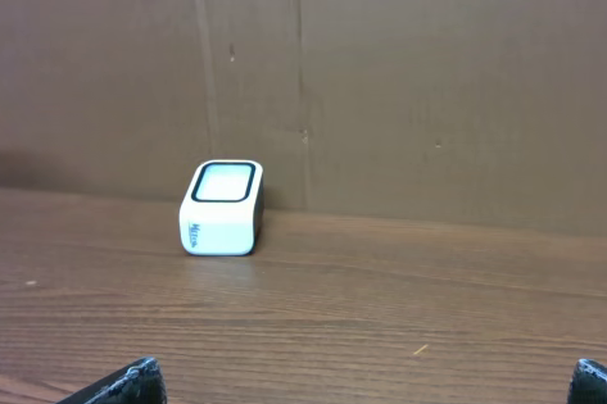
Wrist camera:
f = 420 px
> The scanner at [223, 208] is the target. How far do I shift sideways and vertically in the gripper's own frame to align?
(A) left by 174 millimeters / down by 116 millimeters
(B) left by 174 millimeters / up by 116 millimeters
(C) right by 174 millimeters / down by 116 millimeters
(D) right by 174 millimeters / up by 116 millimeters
(A)
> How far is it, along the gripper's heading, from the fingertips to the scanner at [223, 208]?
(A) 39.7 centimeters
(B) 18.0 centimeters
(A)
